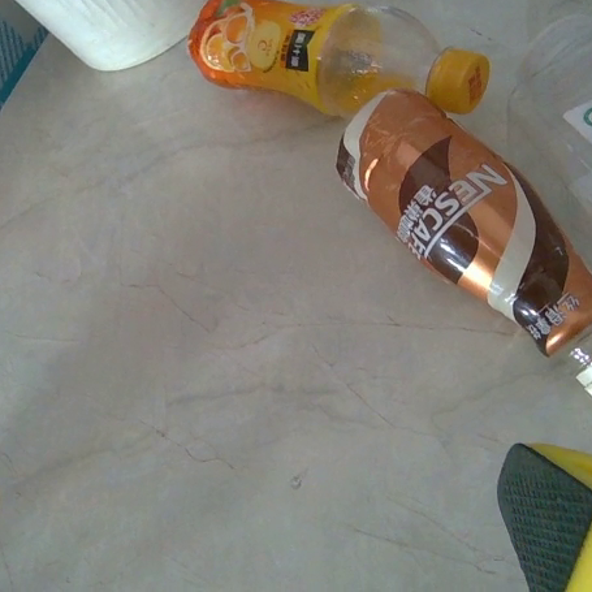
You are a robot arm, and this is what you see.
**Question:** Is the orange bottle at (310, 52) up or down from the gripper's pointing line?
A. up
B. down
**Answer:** A. up

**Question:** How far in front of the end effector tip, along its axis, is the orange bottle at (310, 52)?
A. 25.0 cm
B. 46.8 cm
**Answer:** A. 25.0 cm

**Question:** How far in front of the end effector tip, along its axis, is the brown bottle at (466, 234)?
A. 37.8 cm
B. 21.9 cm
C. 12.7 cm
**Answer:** C. 12.7 cm

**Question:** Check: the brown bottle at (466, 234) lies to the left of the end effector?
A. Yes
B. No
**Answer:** B. No

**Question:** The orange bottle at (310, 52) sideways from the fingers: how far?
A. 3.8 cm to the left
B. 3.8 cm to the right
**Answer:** B. 3.8 cm to the right

